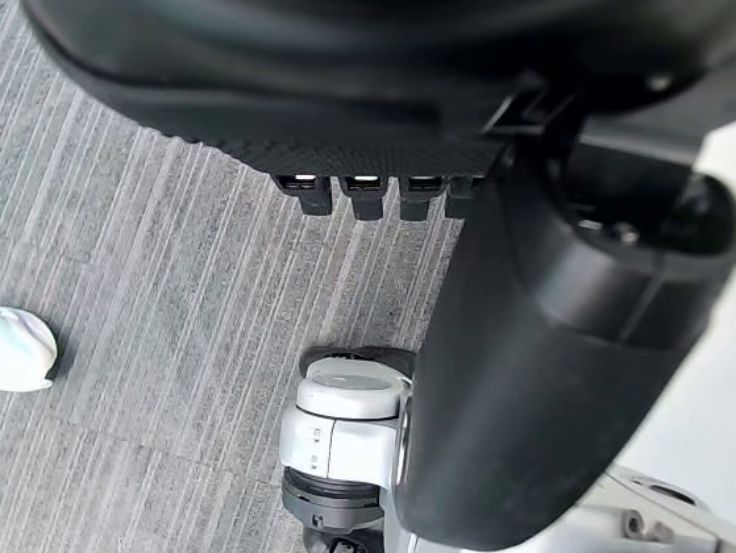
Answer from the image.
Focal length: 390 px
Input: Is the surface at (432, 350) further away from the camera than the grey floor at (142, 277)? Answer yes or no.
Output: No
Input: Find the distance between the surface at (452, 321) and the camera. Round it.
Output: Relative to the camera, the surface at (452, 321) sits at a depth of 7cm.
Input: I need to know which is nearer the camera, the surface at (219, 469) or the surface at (481, 225).
Output: From the camera's viewpoint, the closer of the surface at (219, 469) and the surface at (481, 225) is the surface at (481, 225).
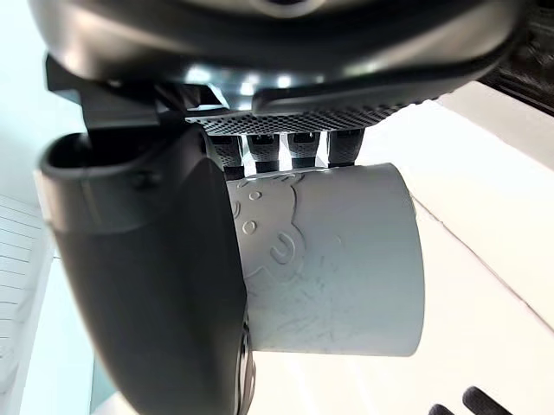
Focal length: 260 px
Input: Is the surface at (386, 250) further away from the camera than the surface at (469, 181)? Answer yes or no.
Output: No
Input: Find the distance between the cup at (333, 260) and the camera. Round it.
Output: Relative to the camera, the cup at (333, 260) sits at a depth of 9cm.
Input: I need to know which is nearer the camera, the surface at (225, 312) or the surface at (475, 176).
Output: From the camera's viewpoint, the closer of the surface at (225, 312) and the surface at (475, 176) is the surface at (225, 312).
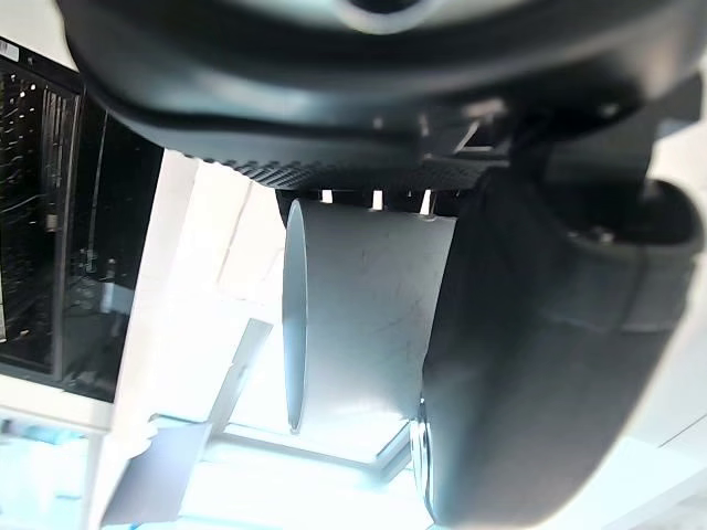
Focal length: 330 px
Input: Is the surface at (510, 83) further away from the camera than the cup at (365, 321)? Answer yes or no.
Output: No
Input: Find the distance between the surface at (391, 219) and the camera. Round it.
Output: Relative to the camera, the surface at (391, 219) sits at a depth of 10cm.
Input: I need to know which is nearer the camera, the surface at (327, 274) or the surface at (609, 246).
Output: From the camera's viewpoint, the closer of the surface at (327, 274) and the surface at (609, 246) is the surface at (609, 246).
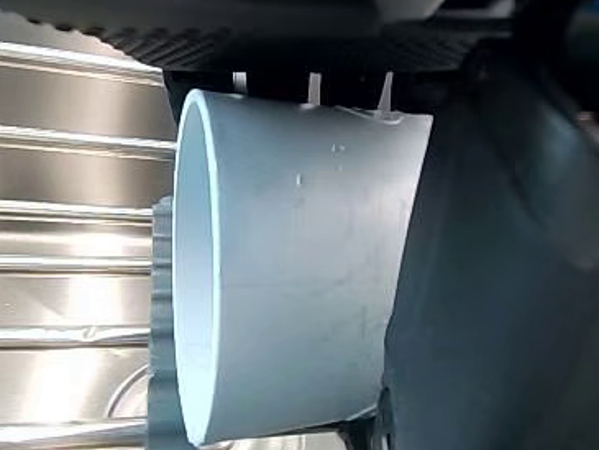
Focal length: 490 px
Input: Find the distance between the surface at (235, 194) and the camera. Round it.
Output: Relative to the camera, the surface at (235, 194) sits at a depth of 8cm.
Input: I need to know which is nearer the camera, the cup at (279, 268) or the surface at (458, 363).
Output: From the camera's viewpoint, the closer of the cup at (279, 268) and the surface at (458, 363) is the surface at (458, 363).
